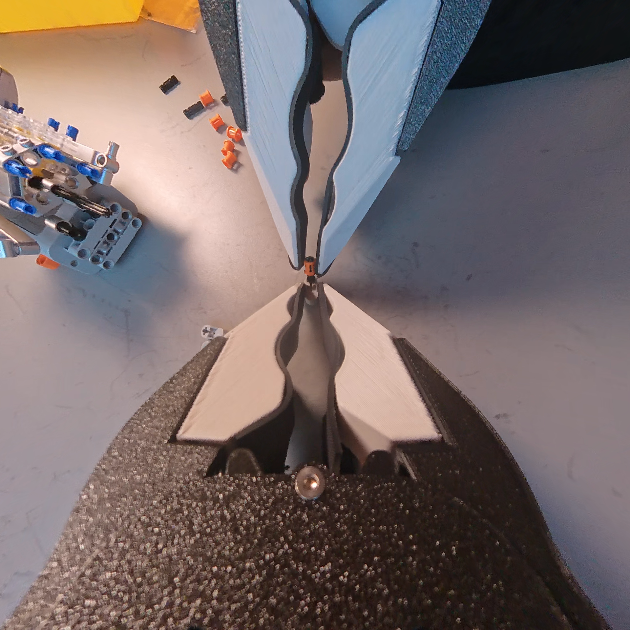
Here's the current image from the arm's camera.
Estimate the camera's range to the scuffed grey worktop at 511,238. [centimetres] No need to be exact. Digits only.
15
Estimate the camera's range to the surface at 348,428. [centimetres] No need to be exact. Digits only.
7
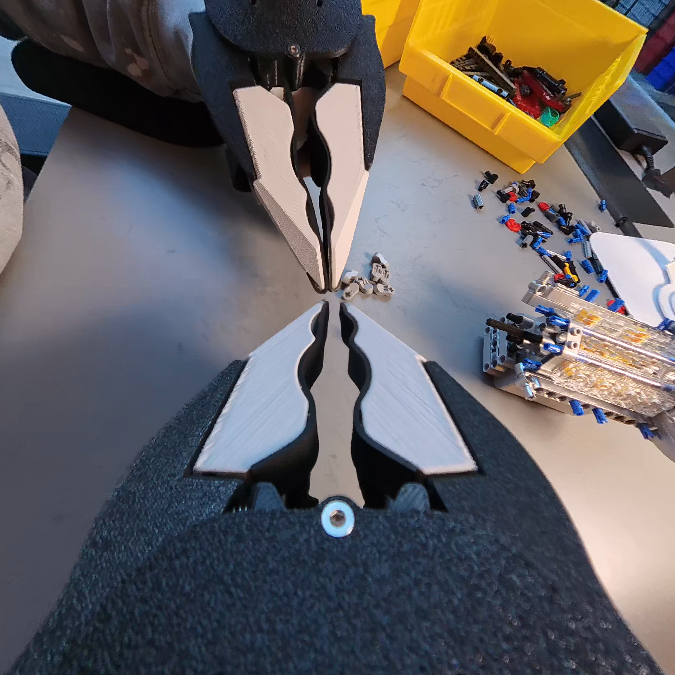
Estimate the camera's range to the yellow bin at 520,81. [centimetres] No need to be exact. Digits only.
44
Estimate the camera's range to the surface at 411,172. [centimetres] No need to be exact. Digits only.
30
